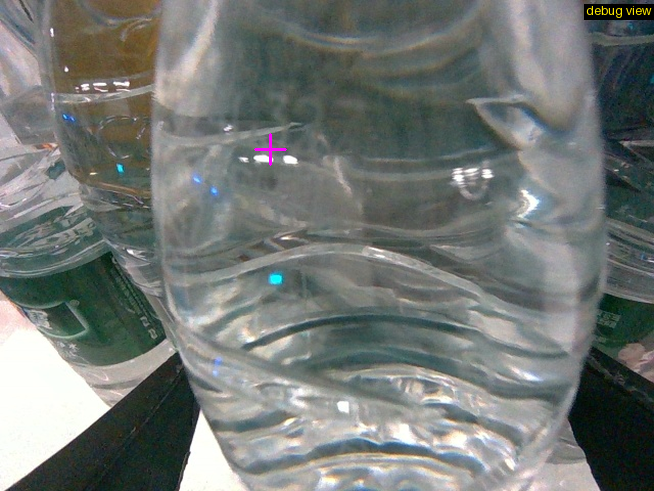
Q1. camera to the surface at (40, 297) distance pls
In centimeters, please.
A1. 14.2 centimeters

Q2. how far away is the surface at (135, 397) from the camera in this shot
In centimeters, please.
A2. 7.6 centimeters

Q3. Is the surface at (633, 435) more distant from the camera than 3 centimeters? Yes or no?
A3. yes

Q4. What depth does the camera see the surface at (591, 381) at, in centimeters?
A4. 8.2 centimeters

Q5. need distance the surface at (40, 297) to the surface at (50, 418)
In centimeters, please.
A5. 13.8 centimeters

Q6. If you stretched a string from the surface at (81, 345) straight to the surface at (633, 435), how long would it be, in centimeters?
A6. 17.7 centimeters

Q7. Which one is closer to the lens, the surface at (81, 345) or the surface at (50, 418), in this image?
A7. the surface at (81, 345)

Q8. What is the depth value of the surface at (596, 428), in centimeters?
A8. 8.2 centimeters

